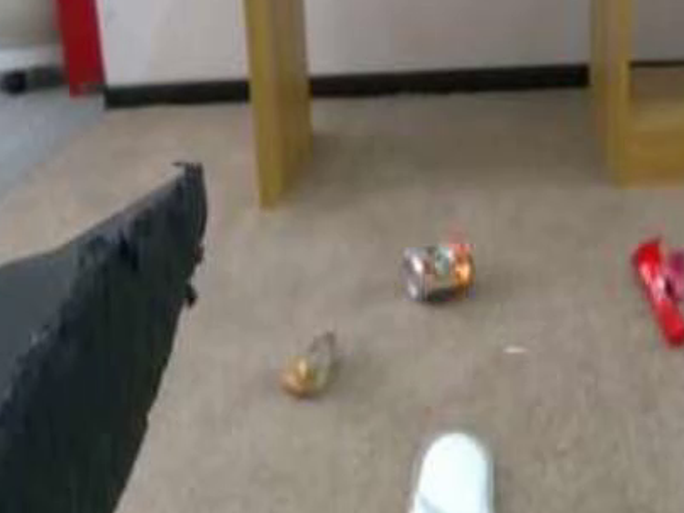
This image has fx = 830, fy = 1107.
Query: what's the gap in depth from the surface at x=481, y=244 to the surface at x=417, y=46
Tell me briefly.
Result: That's about 0.73 m.
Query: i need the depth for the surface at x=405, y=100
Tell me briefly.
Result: Maybe 2.07 m.
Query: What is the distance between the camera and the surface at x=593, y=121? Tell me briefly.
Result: I'd say 1.79 m.
